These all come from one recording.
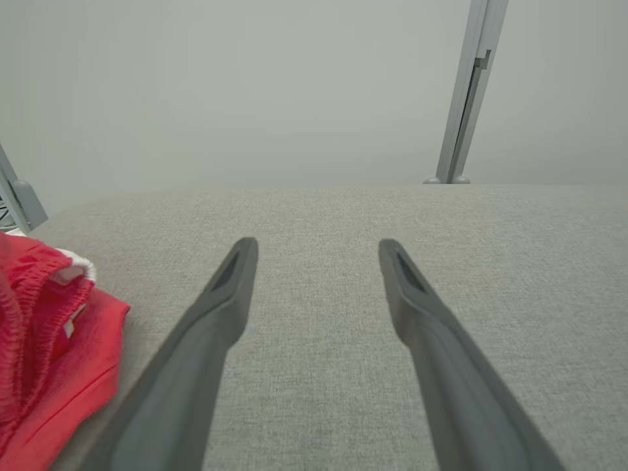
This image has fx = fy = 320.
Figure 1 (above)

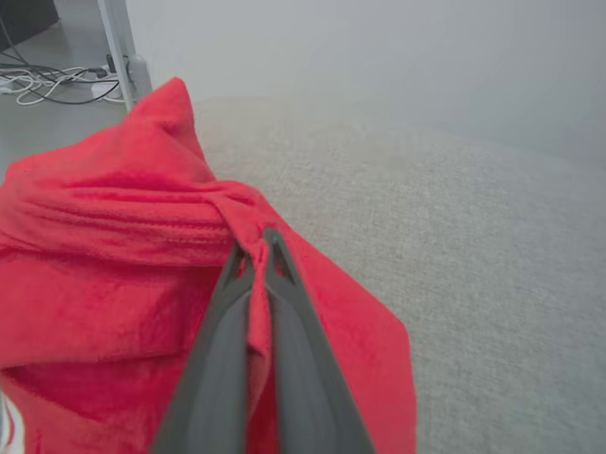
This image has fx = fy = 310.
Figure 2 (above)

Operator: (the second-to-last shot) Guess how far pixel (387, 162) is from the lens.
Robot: 68.5 centimetres from the camera.
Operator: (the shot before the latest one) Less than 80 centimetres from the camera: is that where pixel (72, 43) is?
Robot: yes
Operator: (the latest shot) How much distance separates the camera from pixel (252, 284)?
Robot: Estimated at 7.8 centimetres.
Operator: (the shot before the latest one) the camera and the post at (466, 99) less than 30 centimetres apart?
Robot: no
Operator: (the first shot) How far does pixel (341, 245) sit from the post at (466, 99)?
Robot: Around 51.9 centimetres, point to point.
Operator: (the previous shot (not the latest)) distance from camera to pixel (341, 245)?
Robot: It's roughly 29.3 centimetres from the lens.
